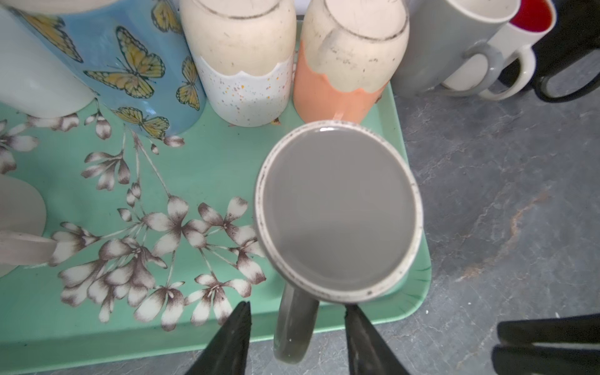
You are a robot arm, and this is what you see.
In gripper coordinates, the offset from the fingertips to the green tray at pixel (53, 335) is 0.182m to the left, 0.072m down and 0.031m forward.
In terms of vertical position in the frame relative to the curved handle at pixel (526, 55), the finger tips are further down.
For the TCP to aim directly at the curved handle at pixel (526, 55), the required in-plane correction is 0.232m to the right and 0.106m up.
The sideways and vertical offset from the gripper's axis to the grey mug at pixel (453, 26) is 0.129m to the right and 0.123m up.
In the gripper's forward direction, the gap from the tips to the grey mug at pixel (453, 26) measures 0.150m.
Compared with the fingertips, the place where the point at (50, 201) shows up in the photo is higher.
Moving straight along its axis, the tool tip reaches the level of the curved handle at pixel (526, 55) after 0.185m.
